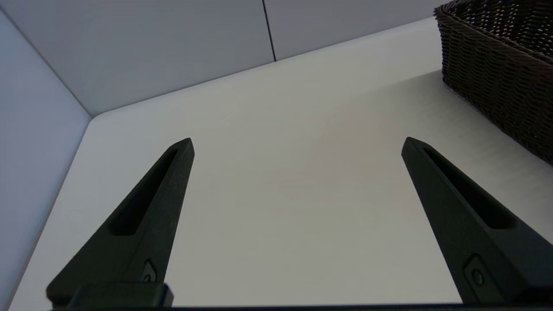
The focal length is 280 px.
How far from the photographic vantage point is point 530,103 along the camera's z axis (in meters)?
0.30

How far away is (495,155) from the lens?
33.3cm

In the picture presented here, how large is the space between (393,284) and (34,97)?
0.57m

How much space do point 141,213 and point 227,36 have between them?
0.52 metres

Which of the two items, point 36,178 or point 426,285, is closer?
point 426,285

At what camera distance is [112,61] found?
50.9cm

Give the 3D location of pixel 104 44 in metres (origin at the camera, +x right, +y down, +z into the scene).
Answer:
(-0.311, -0.203, 0.487)

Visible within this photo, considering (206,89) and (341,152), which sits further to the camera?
(206,89)

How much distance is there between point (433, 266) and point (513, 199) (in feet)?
0.40

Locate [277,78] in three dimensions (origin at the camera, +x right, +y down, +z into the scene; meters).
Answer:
(-0.006, -0.158, 0.543)

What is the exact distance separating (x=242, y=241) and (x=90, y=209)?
0.777ft

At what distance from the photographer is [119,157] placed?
45.8 centimetres

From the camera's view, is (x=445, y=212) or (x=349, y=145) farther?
(x=349, y=145)

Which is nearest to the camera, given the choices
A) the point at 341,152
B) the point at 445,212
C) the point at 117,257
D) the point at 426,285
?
the point at 117,257

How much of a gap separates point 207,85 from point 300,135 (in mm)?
263

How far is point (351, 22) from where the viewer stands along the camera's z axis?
0.57 meters

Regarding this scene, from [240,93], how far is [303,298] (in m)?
0.38

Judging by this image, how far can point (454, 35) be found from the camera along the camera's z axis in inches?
14.67

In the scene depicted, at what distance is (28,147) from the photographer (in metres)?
0.40

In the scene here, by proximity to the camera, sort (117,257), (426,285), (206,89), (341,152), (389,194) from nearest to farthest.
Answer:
1. (117,257)
2. (426,285)
3. (389,194)
4. (341,152)
5. (206,89)

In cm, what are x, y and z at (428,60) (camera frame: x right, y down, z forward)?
(26.3, -17.7, 49.4)

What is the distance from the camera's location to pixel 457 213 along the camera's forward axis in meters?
0.08

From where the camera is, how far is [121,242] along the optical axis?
0.229ft
